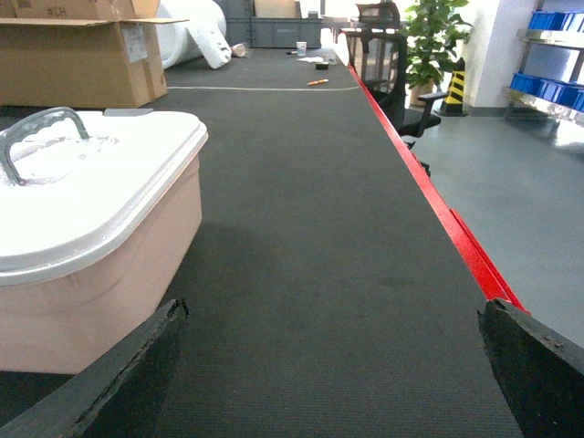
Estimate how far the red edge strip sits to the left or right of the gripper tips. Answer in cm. 22.5 right
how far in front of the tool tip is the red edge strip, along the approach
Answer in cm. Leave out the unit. 28.4
